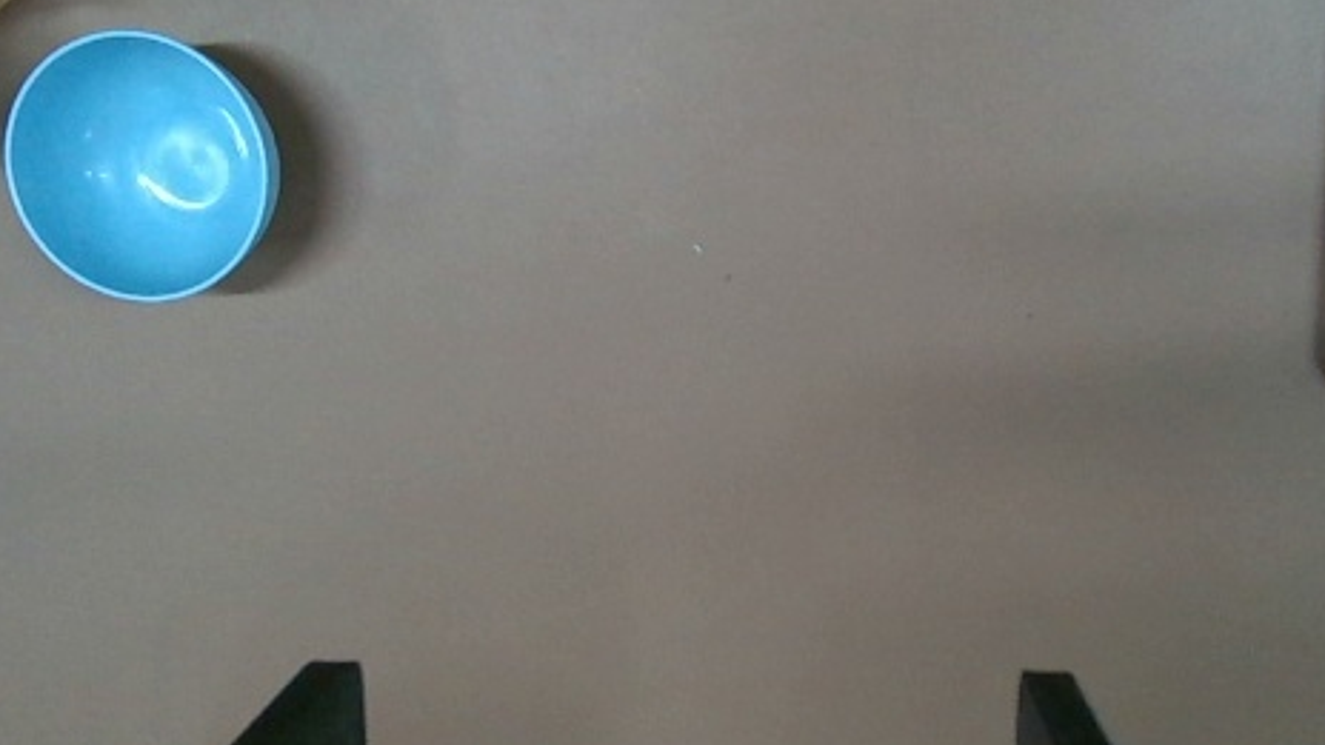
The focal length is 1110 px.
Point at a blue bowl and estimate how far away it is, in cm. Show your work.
Location: (141, 155)
Edges: (47, 256), (229, 74)
Span in pixels = √((229 − 47)² + (256 − 74)²) = 257 px
Actual span ≈ 13.2 cm
Distance from the camera = focal length × actual span ÷ span in pixels = 1110 × 13.2 ÷ 257 = 57.0 cm
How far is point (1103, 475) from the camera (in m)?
0.619
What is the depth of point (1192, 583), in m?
0.628
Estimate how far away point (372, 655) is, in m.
0.646
